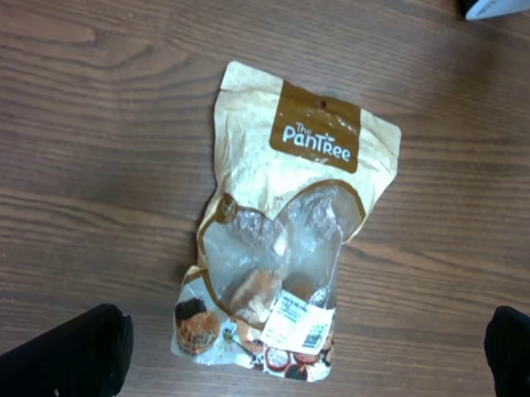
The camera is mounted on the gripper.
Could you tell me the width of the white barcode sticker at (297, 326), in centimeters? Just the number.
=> 4.5
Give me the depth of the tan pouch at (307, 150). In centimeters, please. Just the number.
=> 26.2
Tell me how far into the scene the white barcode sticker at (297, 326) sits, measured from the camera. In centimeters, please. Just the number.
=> 26.6
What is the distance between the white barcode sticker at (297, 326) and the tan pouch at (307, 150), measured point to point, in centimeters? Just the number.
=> 13.1
